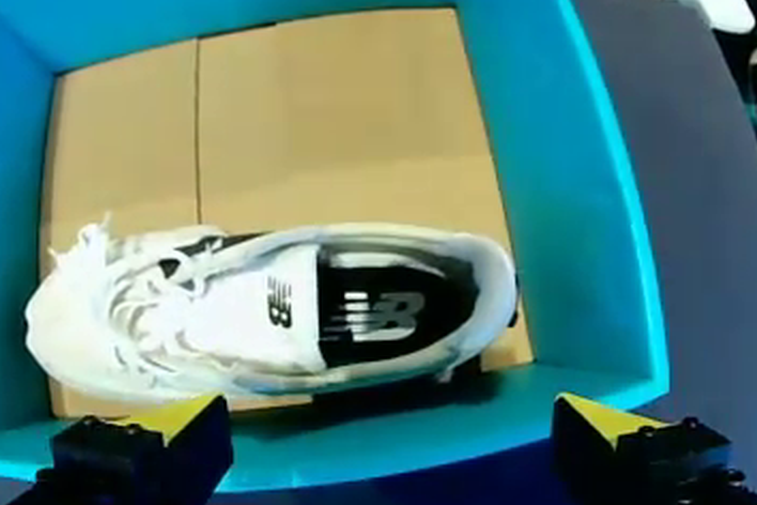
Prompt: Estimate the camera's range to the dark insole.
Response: 243 mm

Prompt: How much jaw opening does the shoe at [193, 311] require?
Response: 68 mm

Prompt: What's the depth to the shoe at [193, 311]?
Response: 187 mm

